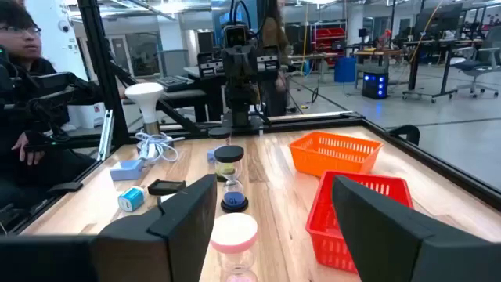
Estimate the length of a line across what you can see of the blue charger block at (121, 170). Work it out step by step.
Actual size ≈ 6.4 cm
Endpoints: (109, 171), (141, 169)
Apparent size = √((141 − 109)² + (171 − 169)²) = 32 px
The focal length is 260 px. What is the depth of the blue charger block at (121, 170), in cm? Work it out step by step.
Depth = focal length × actual size ÷ apparent size = 260 × 6.4 ÷ 32 = 52.0 cm
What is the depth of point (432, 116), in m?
3.54
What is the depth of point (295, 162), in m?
0.53
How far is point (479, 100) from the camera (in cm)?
406.3
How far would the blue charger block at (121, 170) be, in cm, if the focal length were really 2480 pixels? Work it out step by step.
Depth = focal length × actual size ÷ apparent size = 2480 × 6.4 ÷ 32 = 496.0 cm
